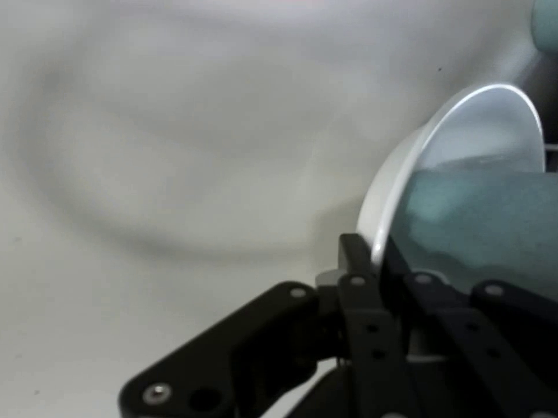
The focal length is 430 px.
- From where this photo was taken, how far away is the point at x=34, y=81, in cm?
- 11 cm, roughly.
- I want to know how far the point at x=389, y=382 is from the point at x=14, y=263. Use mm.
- Approximately 102 mm.
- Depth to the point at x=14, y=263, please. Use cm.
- The camera is 12 cm from the point at x=14, y=263.
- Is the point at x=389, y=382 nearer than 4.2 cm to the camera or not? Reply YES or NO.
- NO
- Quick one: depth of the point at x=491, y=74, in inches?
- Around 11 in.
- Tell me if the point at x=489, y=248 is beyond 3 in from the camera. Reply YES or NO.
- YES
